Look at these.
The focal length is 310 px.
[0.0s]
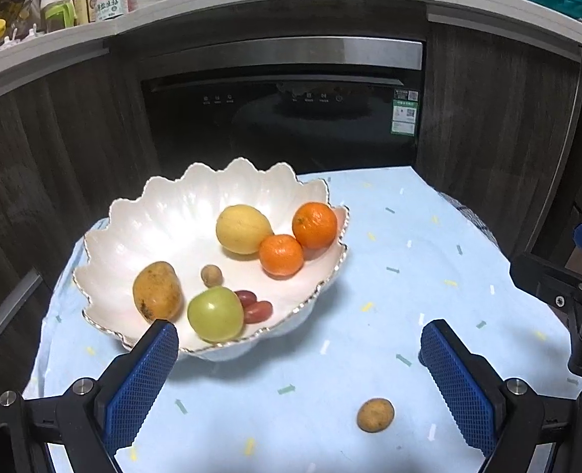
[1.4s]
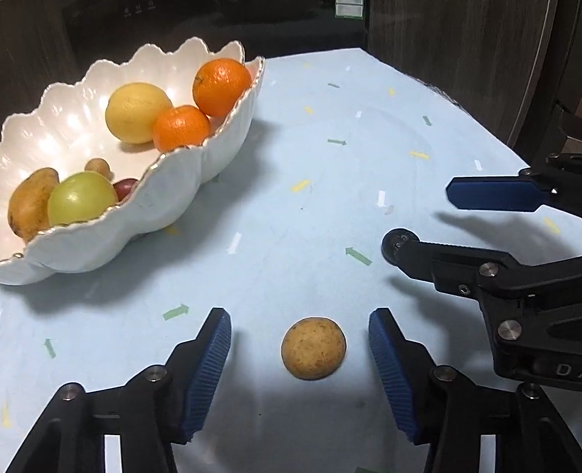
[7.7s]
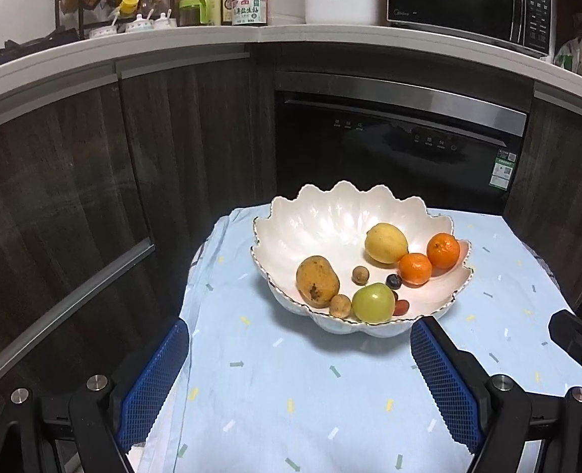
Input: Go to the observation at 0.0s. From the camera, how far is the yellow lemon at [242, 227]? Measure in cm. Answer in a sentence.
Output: The yellow lemon at [242, 227] appears at a camera distance of 31.3 cm.
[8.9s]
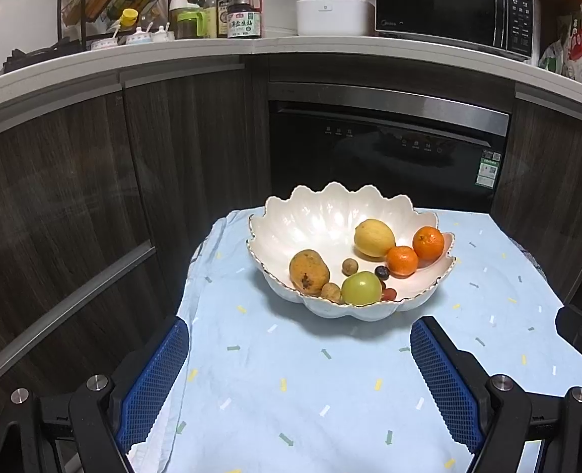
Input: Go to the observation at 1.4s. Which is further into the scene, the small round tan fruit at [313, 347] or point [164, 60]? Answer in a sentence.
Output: Looking at the small round tan fruit at [313, 347] and point [164, 60], the one further back is point [164, 60].
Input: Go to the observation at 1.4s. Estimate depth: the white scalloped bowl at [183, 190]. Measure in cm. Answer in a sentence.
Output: The white scalloped bowl at [183, 190] is at a depth of 14.4 cm.
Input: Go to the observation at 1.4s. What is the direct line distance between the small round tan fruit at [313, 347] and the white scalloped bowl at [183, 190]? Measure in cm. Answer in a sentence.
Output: The distance of the small round tan fruit at [313, 347] from the white scalloped bowl at [183, 190] is about 9.4 cm.
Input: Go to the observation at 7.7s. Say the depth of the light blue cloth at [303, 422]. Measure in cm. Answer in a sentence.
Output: As far as I can tell, the light blue cloth at [303, 422] is 24.5 cm from the camera.
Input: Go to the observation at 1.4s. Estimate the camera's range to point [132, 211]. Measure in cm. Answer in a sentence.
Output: The distance from the camera to point [132, 211] is 12.4 cm.
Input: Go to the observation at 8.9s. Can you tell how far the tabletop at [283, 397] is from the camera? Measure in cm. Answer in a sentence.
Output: From where the picture was taken, the tabletop at [283, 397] is about 27.0 cm away.
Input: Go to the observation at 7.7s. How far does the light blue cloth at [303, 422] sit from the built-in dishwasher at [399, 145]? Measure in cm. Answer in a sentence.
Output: The actual distance between the built-in dishwasher at [399, 145] and the light blue cloth at [303, 422] is close to 57.2 cm.
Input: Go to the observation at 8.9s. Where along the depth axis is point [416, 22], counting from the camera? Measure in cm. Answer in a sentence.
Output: From where the picture was taken, point [416, 22] is about 61.4 cm away.
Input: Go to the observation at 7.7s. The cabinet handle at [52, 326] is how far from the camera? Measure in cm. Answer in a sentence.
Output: The cabinet handle at [52, 326] is at a depth of 39.7 cm.
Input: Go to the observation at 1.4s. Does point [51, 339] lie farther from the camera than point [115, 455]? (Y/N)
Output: Y.
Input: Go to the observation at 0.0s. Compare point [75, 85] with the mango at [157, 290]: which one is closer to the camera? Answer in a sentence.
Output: Depth-wise, of point [75, 85] and the mango at [157, 290], the nearer is the mango at [157, 290].
